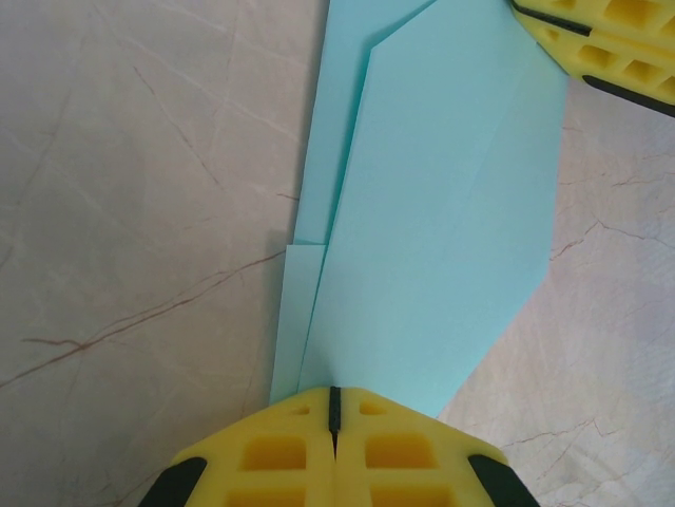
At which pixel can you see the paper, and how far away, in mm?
[432, 211], 103 mm

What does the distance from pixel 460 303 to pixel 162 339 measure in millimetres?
78

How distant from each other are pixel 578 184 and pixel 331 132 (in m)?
0.105

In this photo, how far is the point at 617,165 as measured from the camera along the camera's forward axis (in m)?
0.159

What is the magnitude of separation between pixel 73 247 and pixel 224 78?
0.122ft

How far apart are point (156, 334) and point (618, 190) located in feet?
0.573

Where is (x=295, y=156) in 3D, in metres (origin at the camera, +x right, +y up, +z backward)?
(-0.007, 0.019, -0.082)

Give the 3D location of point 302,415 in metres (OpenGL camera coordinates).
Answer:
(-0.005, -0.030, -0.077)

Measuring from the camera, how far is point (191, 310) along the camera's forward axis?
7.4 centimetres

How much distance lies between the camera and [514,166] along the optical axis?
0.397 ft

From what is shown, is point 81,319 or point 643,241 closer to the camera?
point 81,319

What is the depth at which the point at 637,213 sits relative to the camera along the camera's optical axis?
0.573ft

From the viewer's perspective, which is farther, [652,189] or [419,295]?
[652,189]

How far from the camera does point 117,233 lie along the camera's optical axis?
0.066m

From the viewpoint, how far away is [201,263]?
74 millimetres

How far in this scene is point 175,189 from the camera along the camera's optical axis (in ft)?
0.229

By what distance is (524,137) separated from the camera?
0.400ft

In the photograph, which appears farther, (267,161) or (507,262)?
(507,262)
